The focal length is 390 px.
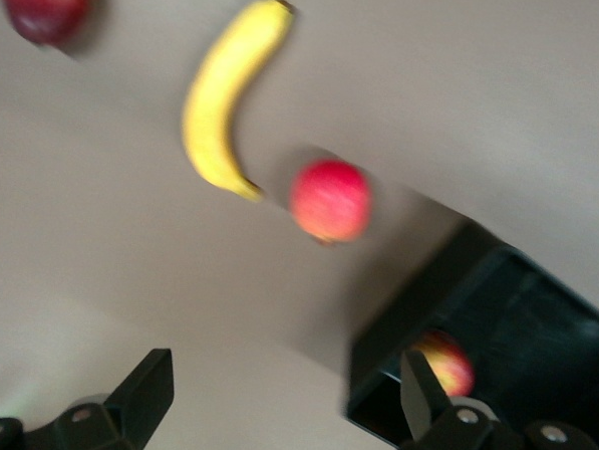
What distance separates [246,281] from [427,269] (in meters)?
0.21

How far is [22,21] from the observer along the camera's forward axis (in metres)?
0.34

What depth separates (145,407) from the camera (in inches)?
5.07

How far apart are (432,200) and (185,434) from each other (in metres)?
0.48

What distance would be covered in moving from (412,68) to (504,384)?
0.40 m

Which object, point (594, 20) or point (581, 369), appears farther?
point (581, 369)

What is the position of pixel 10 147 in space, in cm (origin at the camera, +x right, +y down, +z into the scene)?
(-31.5, -8.5, 42.9)

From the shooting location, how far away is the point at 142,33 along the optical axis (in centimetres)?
37.8

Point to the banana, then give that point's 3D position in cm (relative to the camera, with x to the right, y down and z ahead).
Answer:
(223, 99), at (-7.0, -11.6, 36.2)

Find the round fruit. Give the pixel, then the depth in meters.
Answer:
(331, 201), 0.349 meters

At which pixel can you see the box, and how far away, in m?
[549, 318], 0.448 m

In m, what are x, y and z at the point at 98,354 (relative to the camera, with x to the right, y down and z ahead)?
(-0.267, 0.172, 0.523)

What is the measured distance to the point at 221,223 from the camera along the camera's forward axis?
44.4 cm

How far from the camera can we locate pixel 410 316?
1.293 ft

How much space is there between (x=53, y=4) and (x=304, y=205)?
0.891 ft

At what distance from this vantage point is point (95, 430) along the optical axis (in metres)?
0.10

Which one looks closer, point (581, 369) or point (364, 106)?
point (364, 106)

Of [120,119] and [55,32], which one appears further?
[120,119]

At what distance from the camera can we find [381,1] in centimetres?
35.1

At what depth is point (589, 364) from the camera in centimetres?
46.5
